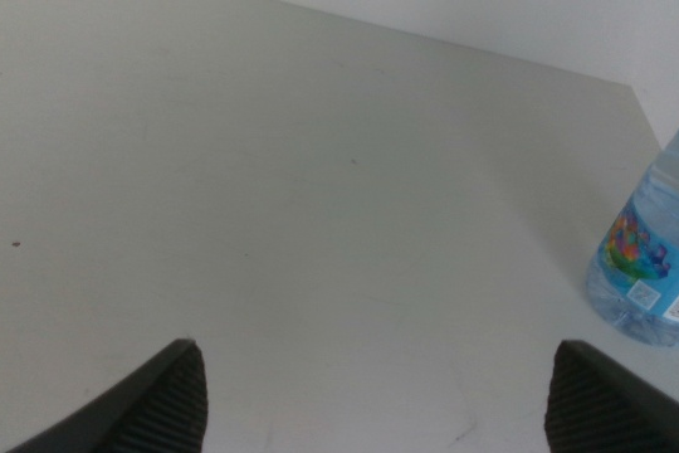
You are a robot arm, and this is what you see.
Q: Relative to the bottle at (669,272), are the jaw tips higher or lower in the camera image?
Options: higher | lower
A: lower
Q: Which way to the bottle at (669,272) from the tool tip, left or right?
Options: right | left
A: right
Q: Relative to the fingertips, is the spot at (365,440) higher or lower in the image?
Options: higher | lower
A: lower
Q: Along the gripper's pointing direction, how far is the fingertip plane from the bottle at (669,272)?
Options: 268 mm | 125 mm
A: 125 mm
